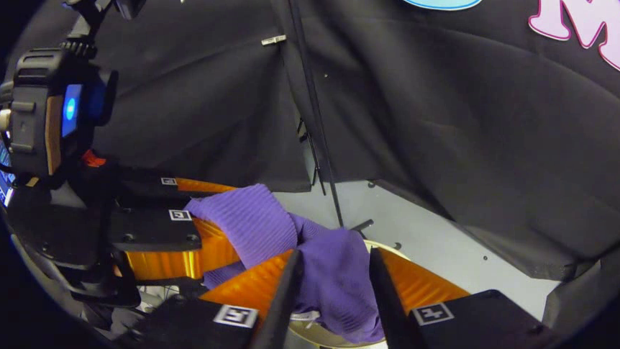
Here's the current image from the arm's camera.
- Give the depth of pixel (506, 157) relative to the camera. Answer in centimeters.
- About 47.0 cm from the camera.
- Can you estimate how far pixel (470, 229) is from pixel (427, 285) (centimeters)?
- Straight line: 93.0 cm.
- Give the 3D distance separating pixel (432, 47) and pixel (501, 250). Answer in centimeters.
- The distance is about 92.4 cm.
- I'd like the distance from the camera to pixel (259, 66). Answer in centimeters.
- Roughly 70.8 cm.
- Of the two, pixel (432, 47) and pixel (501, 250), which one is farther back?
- Pixel (501, 250), by depth.
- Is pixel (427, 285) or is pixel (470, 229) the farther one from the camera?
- Pixel (470, 229), I'd say.
